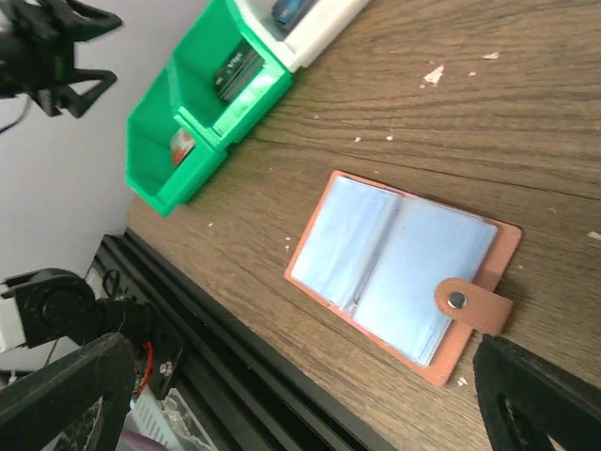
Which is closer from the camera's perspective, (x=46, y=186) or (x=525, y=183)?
(x=525, y=183)

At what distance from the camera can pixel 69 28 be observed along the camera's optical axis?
0.35m

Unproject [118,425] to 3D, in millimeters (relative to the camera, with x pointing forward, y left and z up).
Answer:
(88, 44, -48)

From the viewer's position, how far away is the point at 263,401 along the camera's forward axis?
0.30 m

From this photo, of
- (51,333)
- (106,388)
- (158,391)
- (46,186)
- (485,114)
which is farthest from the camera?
(46,186)

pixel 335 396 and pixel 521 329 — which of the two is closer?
pixel 521 329

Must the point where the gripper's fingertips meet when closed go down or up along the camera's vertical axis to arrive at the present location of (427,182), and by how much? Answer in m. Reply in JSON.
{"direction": "up", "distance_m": 0.065}

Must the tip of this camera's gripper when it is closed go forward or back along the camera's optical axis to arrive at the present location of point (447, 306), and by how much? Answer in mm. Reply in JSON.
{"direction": "forward", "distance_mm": 103}

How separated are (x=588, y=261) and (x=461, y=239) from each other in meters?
0.06

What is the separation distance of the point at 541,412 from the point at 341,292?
0.21 metres

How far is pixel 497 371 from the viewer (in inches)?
3.31

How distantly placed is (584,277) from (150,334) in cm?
41.7

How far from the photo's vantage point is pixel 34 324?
347 mm

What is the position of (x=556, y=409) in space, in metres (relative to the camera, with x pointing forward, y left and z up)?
(0.065, -0.046, -0.033)

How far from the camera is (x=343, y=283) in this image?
276 mm

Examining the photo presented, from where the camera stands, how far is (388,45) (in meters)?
0.34

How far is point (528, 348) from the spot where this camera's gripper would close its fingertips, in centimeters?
15.8

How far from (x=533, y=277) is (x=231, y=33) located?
46.5 centimetres

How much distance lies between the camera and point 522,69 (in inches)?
9.53

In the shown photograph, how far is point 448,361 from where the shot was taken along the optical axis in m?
0.21

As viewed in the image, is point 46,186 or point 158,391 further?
point 46,186

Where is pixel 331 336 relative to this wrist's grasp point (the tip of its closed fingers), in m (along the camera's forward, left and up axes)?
(0.183, -0.024, -0.050)

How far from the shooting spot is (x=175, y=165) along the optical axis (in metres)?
0.54

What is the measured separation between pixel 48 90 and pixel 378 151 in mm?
347

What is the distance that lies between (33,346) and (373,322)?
32.9 cm

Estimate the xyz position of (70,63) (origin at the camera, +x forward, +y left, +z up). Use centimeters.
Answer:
(37.2, 23.4, 16.6)

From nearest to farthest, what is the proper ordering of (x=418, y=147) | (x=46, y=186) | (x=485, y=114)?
1. (x=485, y=114)
2. (x=418, y=147)
3. (x=46, y=186)
